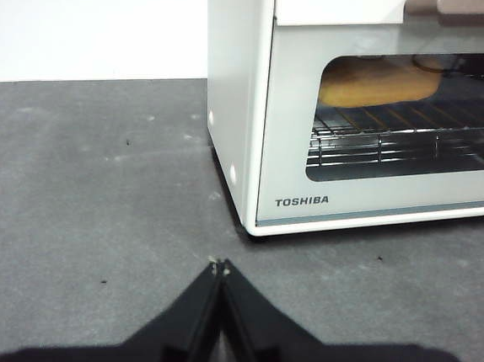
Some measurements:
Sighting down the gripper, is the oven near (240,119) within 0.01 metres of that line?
No.
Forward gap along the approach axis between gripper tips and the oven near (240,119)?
167 millimetres.
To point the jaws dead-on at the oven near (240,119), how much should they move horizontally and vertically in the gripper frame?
13 millimetres right, 27 millimetres up.
